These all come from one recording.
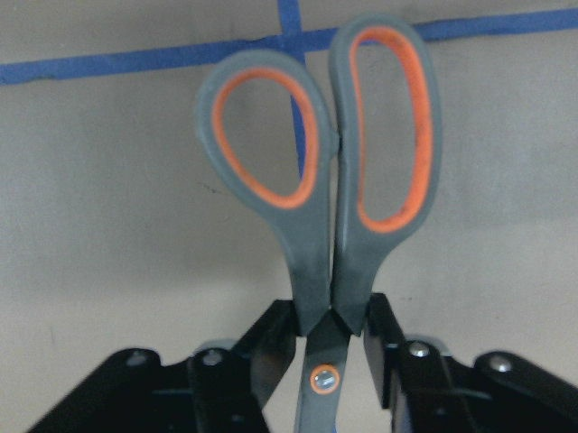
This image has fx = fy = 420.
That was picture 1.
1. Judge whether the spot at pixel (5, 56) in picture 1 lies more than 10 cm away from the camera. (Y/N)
Y
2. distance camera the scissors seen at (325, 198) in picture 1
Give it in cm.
about 13.3 cm
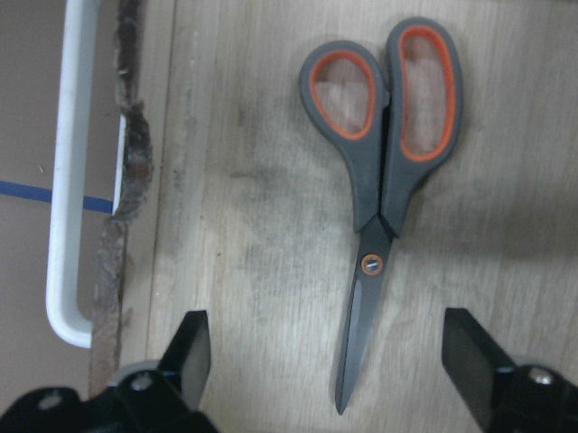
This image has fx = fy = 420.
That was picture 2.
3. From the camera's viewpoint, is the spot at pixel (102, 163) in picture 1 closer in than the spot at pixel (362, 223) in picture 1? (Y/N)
N
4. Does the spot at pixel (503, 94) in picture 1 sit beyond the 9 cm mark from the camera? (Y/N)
Y
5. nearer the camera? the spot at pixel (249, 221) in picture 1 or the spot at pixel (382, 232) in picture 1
the spot at pixel (382, 232) in picture 1
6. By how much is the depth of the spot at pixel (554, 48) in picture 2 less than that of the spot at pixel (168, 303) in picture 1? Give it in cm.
3.8 cm
